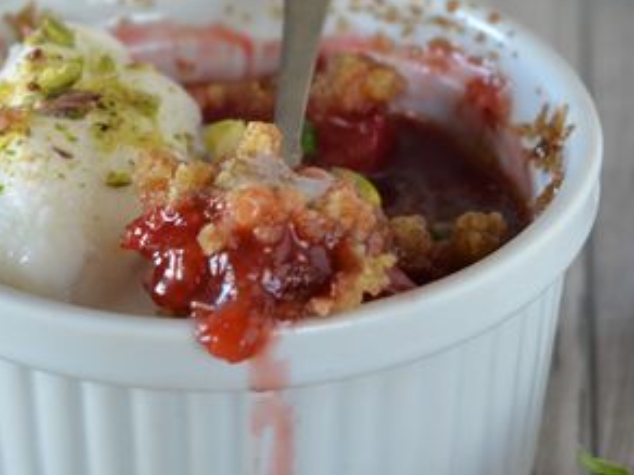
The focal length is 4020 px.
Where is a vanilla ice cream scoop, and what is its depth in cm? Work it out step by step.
Pixel: (64, 165)
Endpoints: (20, 289), (107, 33)
Apparent size = sqrt((107 - 20)^2 + (289 - 33)^2) = 270 px
Actual size: about 3.4 cm
Depth = focal length * actual size / apparent size = 4020 * 3.4 / 270 = 50.6 cm
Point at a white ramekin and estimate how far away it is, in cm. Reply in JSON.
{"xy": [185, 426], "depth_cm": 47.4}
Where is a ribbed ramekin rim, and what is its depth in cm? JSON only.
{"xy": [170, 332], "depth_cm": 46.6}
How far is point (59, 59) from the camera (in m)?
0.515
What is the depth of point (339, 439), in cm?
48.0
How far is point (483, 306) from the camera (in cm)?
47.9
